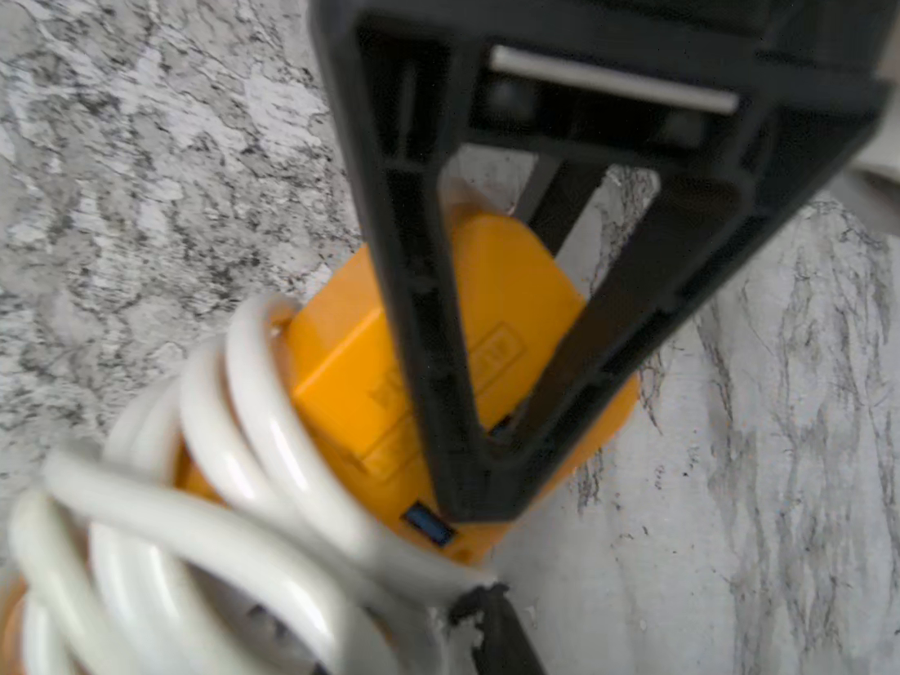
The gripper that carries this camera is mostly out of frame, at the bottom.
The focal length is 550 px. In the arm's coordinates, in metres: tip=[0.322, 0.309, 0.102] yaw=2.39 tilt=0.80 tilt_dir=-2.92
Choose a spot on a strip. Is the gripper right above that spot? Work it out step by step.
Strip: at (345, 375)
Spot straight below the gripper: (293, 543)
Offset right in the image: about -0.022 m, after correcting for the viewing angle (in raw pixels, the point is right of the landing spot)
Offset up in the image: about 0.041 m
Image right, in the arm's axes = (cos(yaw), sin(yaw)) = (cos(2.39), sin(2.39)) = (-0.731, 0.683)
Image up, in the arm's axes = (-sin(yaw), cos(yaw)) = (-0.683, -0.731)
Move = offset right * image right + offset up * image up = -0.022 * (-0.731, 0.683) + 0.041 * (-0.683, -0.731) = (-0.012, -0.045) m
New position = tip + move = (0.322, 0.309) + (-0.012, -0.045) = (0.310, 0.264) m
Length of the move = sqrt((-0.012)^2 + (-0.045)^2) = 0.047 m
Lined up (within 0.02 m)? 0.047 >= 0.02, so no
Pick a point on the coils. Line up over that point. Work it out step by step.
Coils: at (175, 587)
Spot straight below the gripper: (293, 543)
Offset right in the image: about -0.042 m
Offset up in the image: about 0.013 m, after correcting for the viewing angle (in raw pixels, the point is below the landing spot)
Image right, in the arm's axes = (cos(yaw), sin(yaw)) = (cos(2.39), sin(2.39)) = (-0.731, 0.683)
Image up, in the arm's axes = (-sin(yaw), cos(yaw)) = (-0.683, -0.731)
Move = offset right * image right + offset up * image up = -0.042 * (-0.731, 0.683) + 0.013 * (-0.683, -0.731) = (0.022, -0.038) m
New position = tip + move = (0.322, 0.309) + (0.022, -0.038) = (0.344, 0.271) m
Length of the move = sqrt(0.022^2 + (-0.038)^2) = 0.044 m
Lined up before moving (within 0.02 m)? 0.044 >= 0.02, so no
